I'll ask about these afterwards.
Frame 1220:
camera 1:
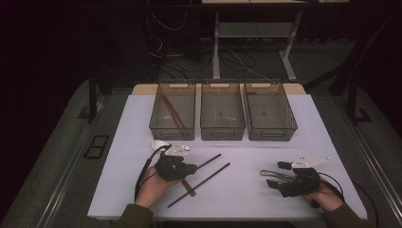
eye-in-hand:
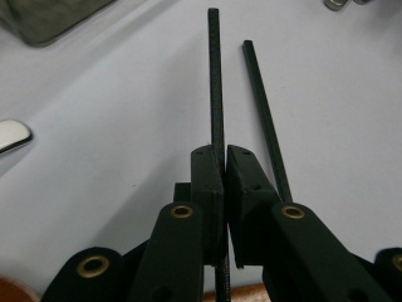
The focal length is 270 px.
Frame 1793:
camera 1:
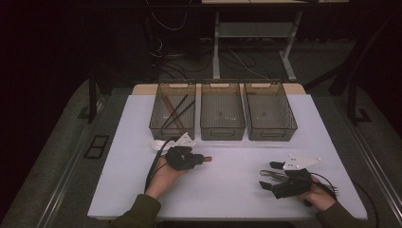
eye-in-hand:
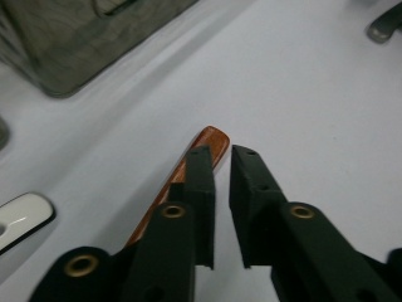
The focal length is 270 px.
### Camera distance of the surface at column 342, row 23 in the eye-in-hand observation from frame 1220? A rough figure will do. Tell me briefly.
That's 23 cm.

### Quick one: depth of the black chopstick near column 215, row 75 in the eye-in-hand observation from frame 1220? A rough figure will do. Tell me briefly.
Roughly 12 cm from the viewpoint.

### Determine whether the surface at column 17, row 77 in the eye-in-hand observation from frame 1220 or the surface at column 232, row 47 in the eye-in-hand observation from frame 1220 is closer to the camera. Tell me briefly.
The surface at column 17, row 77 in the eye-in-hand observation from frame 1220 is closest.

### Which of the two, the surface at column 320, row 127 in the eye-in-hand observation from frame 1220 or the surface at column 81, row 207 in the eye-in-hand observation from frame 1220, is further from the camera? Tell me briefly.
My answer is the surface at column 320, row 127 in the eye-in-hand observation from frame 1220.

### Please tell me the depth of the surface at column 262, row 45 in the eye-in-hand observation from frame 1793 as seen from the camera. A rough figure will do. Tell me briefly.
19 cm or so.

